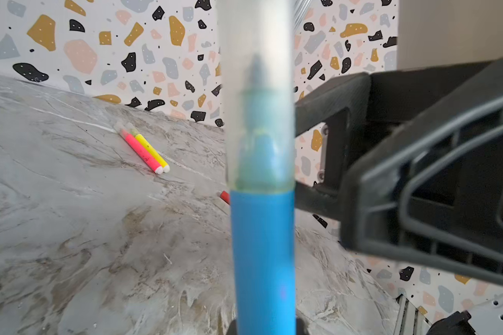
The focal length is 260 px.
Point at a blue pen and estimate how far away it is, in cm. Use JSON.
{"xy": [254, 8], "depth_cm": 4.8}
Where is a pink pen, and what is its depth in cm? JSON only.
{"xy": [150, 161], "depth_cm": 46.3}
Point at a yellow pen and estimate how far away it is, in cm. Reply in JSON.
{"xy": [129, 126], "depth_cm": 50.5}
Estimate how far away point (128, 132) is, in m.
0.490
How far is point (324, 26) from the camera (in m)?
0.796
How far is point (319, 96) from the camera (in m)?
0.104
